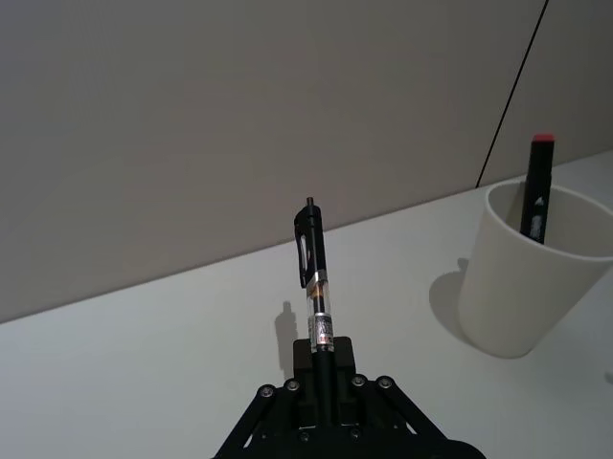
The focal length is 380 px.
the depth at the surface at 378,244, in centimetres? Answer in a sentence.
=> The surface at 378,244 sits about 38.3cm away.
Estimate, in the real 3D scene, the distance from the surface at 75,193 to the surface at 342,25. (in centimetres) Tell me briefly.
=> Somewhere around 22.3cm.
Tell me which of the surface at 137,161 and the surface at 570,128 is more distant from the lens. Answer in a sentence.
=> The surface at 570,128 is farther.
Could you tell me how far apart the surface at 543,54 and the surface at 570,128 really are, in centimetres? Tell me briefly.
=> 17.5cm
